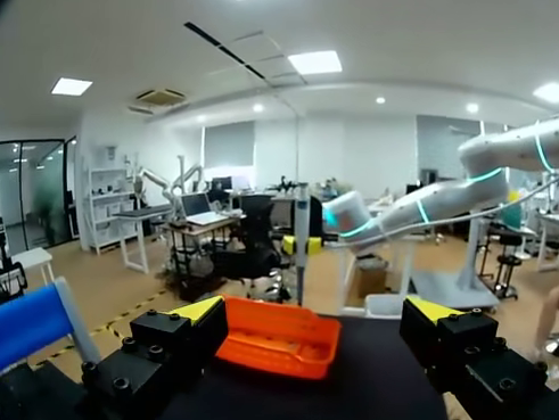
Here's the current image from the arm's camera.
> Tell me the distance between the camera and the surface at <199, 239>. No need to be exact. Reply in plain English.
The z-distance from the camera to the surface at <199, 239> is 3.1 m.
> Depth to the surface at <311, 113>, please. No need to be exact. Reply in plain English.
The distance between the camera and the surface at <311, 113> comes out to 5.1 m.
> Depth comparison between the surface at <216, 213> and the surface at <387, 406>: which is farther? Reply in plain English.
Between the surface at <216, 213> and the surface at <387, 406>, the one lying at greater depth is the surface at <216, 213>.
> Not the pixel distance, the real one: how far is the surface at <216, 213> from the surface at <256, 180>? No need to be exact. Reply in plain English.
Between the surface at <216, 213> and the surface at <256, 180>, the distance is 3.4 m.
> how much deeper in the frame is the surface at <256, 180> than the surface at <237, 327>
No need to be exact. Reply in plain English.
The depth gap between the surface at <237, 327> and the farther surface at <256, 180> is 5.2 m.
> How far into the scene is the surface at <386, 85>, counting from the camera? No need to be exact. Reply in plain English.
Seen from the camera, the surface at <386, 85> lies at a depth of 3.0 m.
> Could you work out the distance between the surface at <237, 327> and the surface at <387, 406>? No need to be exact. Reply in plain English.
The direct distance between the surface at <237, 327> and the surface at <387, 406> works out to 0.4 m.
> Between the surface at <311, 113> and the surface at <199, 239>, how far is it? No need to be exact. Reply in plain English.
The surface at <311, 113> lies at a distance from the surface at <199, 239> of about 3.7 m.
